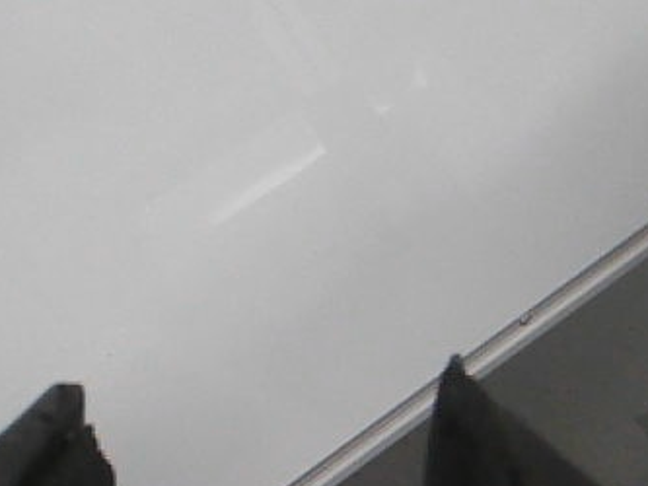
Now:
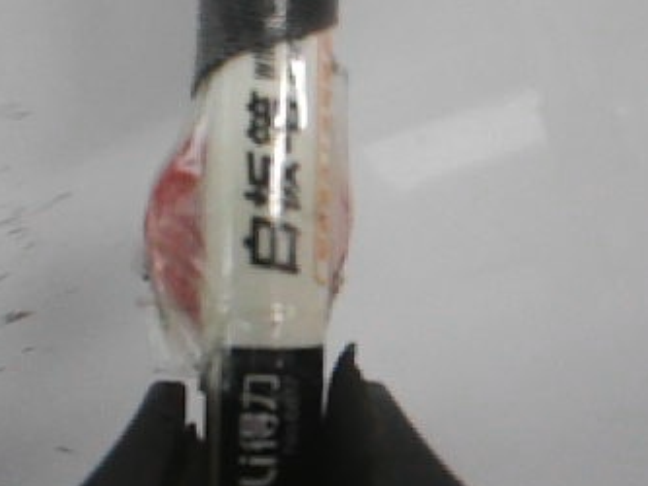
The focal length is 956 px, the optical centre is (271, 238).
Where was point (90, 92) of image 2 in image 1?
out of view
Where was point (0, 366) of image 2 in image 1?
out of view
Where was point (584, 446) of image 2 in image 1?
[329, 308]
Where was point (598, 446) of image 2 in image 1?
[341, 306]
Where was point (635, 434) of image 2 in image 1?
[367, 288]
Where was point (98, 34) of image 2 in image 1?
out of view
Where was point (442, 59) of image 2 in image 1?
out of view
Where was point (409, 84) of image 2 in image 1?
out of view
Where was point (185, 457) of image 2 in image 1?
on the gripper
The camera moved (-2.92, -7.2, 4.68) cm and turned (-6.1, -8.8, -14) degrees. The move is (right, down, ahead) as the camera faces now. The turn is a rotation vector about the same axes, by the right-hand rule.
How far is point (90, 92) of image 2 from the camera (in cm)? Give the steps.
In image 1: out of view, so can't triangulate
Estimated depth ≈ 21.7 cm
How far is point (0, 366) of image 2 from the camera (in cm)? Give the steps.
In image 1: out of view, so can't triangulate
Estimated depth ≈ 26.5 cm
